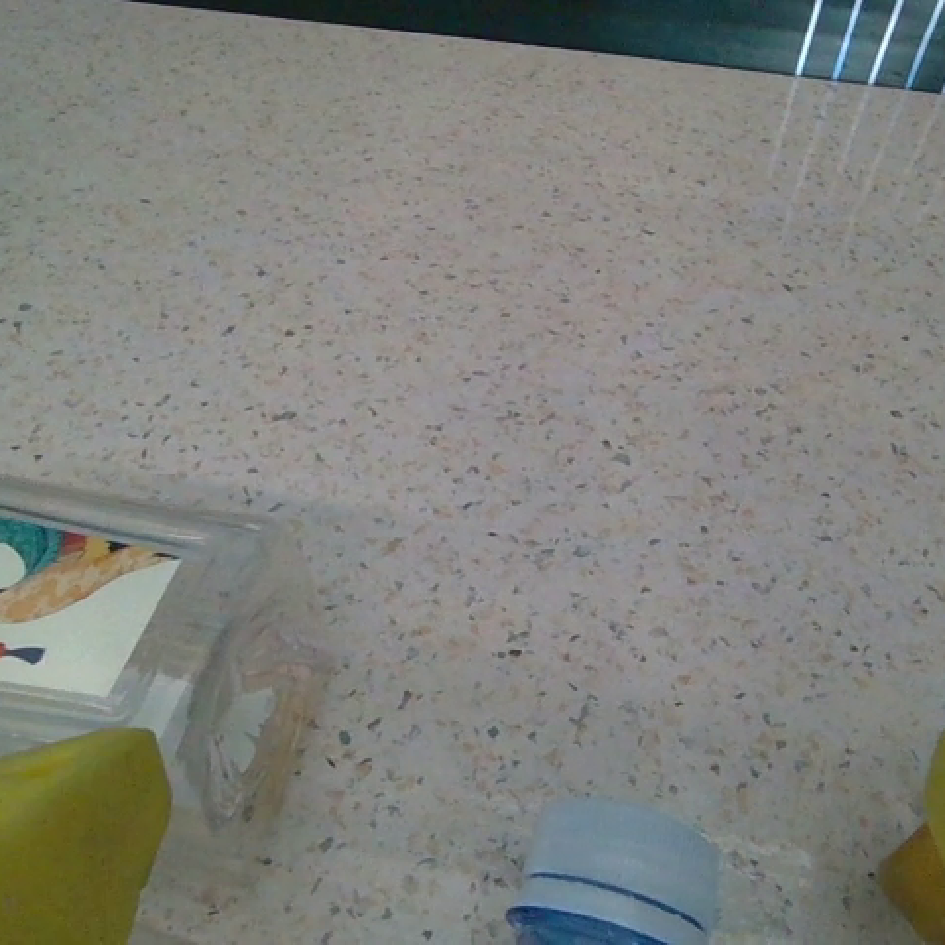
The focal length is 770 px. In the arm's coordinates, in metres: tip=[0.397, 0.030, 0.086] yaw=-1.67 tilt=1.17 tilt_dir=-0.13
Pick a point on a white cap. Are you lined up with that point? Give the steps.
White cap: at (605, 861)
Going straight down, the gripper lands at: (529, 861)
Offset right in the image ~ 0.012 m
Offset up in the image ~ -0.001 m
Image right, in the arm's axes = (cos(yaw), sin(yaw)) = (cos(-1.67), sin(-1.67)) = (-0.099, -0.995)
Image up, in the arm's axes = (-sin(yaw), cos(yaw)) = (0.995, -0.099)
Move = offset right * image right + offset up * image up = 0.012 * (-0.099, -0.995) + (-0.001) * (0.995, -0.099) = (-0.002, -0.012) m
Target = tip + move = (0.397, 0.030) + (-0.002, -0.012) = (0.395, 0.018) m
Length of the move = sqrt((-0.002)**2 + (-0.012)**2) = 0.012 m
Lined up (within 0.02 m)? 0.012 < 0.02, so yes
